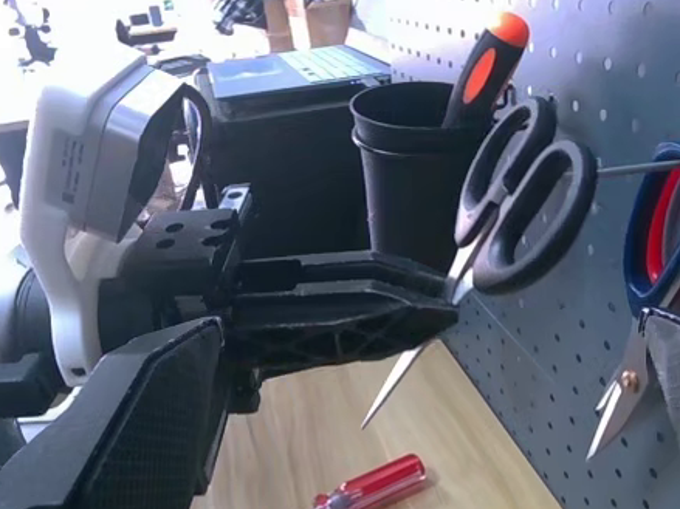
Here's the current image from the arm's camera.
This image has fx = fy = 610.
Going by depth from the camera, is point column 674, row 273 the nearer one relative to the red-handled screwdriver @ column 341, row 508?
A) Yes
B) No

A)

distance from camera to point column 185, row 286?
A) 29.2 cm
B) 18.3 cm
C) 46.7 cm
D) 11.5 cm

B)

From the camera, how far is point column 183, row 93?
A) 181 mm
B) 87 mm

A)

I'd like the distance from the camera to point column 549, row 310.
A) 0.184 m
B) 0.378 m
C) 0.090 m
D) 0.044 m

B)

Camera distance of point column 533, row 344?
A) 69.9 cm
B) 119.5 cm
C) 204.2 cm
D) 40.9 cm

D)

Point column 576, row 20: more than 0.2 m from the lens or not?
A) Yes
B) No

A)

